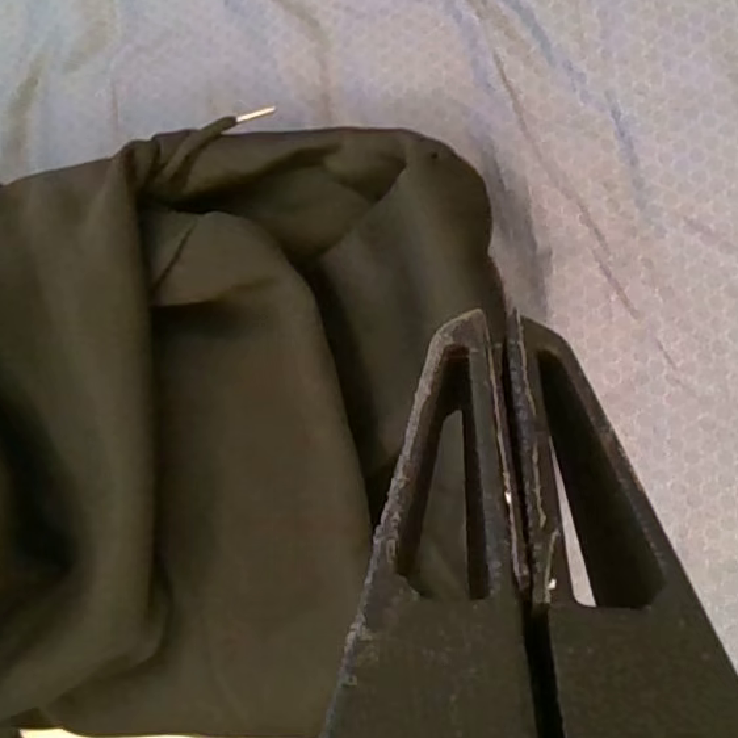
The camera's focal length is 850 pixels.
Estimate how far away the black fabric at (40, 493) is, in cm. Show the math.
Actual size: about 26.0 cm
Endpoints: (29, 178), (48, 723)
Apparent size = sqrt((48 - 29)^2 + (723 - 178)^2) = 545 px
Distance from the camera = focal length * actual size / apparent size = 850 * 26.0 / 545 = 40.6 cm
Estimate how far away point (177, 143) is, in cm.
38.4
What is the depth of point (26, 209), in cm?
39.3
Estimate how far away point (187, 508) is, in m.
0.38
